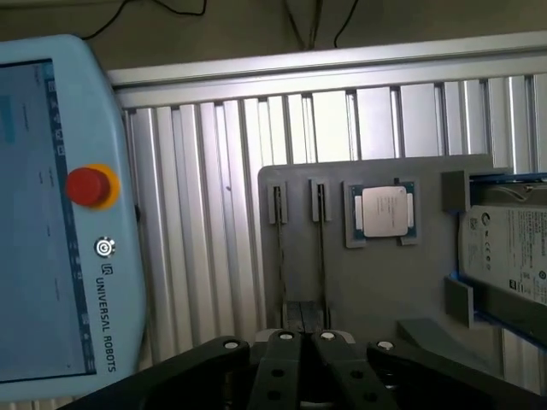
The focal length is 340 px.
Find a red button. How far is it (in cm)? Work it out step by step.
Pixel: (88, 185)
Opposite edges: (87, 167), (87, 206)
Span in pixels = 206 - 167 = 39 px
Physical span ≈ 2.9 cm
Depth = focal length × physical span / span in pixels = 340 × 2.9 / 39 = 25.3 cm
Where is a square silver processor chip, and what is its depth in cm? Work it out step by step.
Pixel: (385, 205)
Opposite edges: (384, 186), (386, 236)
Span in pixels = √((386 - 384)² + (236 - 186)²) = 50 px
Physical span ≈ 4.2 cm
Depth = focal length × physical span / span in pixels = 340 × 4.2 / 50 = 28.6 cm
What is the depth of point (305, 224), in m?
0.298
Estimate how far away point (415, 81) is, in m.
0.300
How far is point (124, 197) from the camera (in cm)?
26.9
